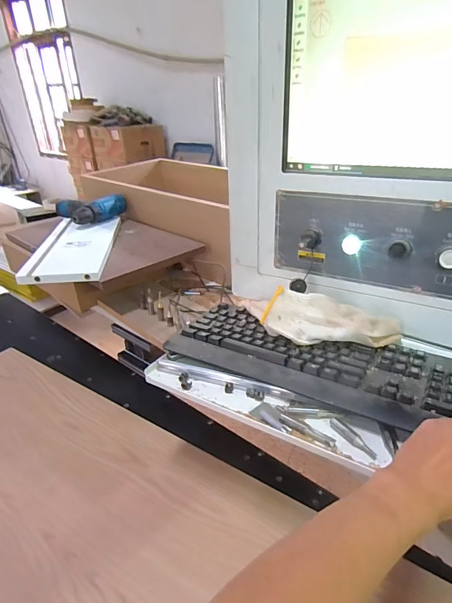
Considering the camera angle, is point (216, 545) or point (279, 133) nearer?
point (216, 545)

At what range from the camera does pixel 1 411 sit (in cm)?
75.2

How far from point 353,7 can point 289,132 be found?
0.488 feet

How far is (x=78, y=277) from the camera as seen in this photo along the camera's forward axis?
2.456 ft

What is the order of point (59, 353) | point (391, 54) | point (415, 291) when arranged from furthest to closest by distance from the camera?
point (59, 353) → point (415, 291) → point (391, 54)

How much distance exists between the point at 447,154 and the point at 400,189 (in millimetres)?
62

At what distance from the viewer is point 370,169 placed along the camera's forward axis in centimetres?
52.1

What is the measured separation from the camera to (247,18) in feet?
1.710

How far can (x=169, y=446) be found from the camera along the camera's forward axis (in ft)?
2.138

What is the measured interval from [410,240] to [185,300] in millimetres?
506

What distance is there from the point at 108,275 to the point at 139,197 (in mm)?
390

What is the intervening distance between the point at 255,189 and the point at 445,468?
0.461m

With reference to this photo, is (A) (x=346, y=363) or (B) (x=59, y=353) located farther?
(B) (x=59, y=353)

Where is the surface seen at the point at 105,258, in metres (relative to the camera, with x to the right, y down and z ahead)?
(-0.262, -0.089, 0.837)

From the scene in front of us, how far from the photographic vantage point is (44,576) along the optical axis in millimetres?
467

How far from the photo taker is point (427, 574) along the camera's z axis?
0.449 m

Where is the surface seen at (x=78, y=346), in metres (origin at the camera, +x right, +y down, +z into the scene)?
(-0.393, 0.125, 1.007)

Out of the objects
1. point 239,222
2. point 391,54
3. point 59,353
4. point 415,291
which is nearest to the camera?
point 391,54

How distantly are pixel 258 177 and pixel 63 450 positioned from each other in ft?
1.866

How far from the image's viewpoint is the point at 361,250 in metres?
0.546

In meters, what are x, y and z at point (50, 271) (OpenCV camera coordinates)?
(-0.348, -0.056, 0.766)

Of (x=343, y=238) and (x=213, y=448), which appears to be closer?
(x=343, y=238)

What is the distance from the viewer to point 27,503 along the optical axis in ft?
1.859
